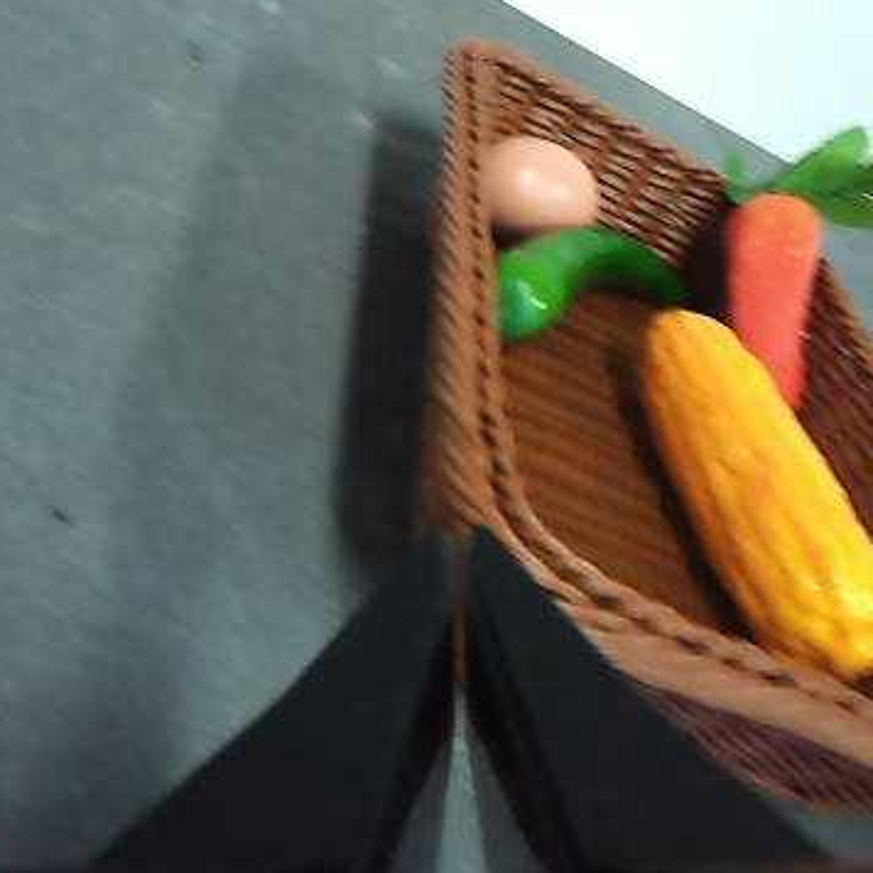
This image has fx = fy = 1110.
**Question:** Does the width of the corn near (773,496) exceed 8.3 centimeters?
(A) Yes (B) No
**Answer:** (B) No

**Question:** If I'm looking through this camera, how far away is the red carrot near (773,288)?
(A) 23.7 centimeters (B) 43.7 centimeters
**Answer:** (B) 43.7 centimeters

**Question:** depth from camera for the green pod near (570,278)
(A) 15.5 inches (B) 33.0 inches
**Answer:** (A) 15.5 inches

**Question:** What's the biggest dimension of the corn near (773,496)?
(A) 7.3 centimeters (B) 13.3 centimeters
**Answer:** (B) 13.3 centimeters

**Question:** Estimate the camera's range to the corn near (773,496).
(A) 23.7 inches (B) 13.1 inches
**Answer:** (B) 13.1 inches

